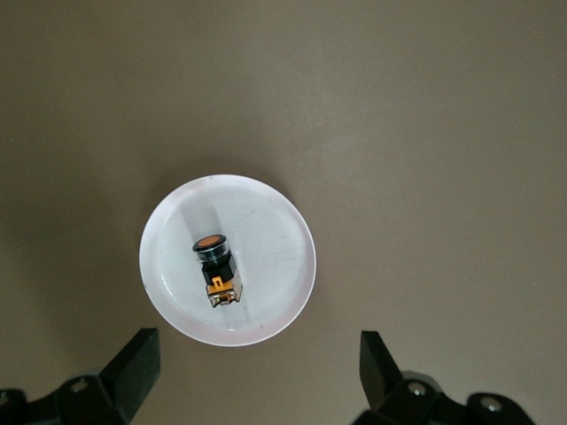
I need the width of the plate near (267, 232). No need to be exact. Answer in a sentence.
The real-world width of the plate near (267, 232) is close to 19cm.
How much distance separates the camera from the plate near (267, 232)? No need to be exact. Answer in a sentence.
Along the camera's viewing axis, the plate near (267, 232) is 37cm out.
